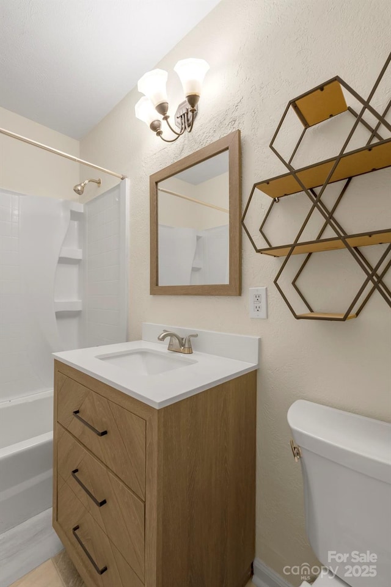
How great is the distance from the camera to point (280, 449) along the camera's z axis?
1017 millimetres

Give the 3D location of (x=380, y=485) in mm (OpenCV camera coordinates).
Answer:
(418, 436, 623)

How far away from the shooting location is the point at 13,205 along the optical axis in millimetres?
1978

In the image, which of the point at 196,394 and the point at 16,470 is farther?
the point at 16,470

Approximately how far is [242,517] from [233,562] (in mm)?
142

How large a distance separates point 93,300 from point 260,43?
1.81 metres

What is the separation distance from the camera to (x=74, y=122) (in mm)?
2107

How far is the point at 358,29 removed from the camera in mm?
824

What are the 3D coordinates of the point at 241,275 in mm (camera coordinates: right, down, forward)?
(187, -73, 1130)

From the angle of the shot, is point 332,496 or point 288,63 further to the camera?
point 288,63

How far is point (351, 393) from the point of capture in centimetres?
84

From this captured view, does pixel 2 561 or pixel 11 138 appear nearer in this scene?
pixel 2 561

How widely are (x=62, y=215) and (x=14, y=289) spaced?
0.66 meters

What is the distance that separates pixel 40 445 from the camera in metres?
1.40

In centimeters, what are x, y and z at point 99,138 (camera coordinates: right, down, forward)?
(-73, -118, 210)

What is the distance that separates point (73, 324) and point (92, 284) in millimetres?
418

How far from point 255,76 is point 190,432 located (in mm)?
1315

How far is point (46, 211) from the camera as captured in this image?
2.08 metres

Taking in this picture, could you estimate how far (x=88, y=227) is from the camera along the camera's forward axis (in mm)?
2203

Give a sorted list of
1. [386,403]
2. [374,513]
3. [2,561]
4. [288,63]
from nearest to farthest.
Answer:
[374,513], [386,403], [288,63], [2,561]

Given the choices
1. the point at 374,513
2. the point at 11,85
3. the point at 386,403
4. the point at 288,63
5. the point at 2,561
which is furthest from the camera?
the point at 11,85

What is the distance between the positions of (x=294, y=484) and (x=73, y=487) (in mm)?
850

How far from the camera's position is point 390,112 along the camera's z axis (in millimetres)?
766
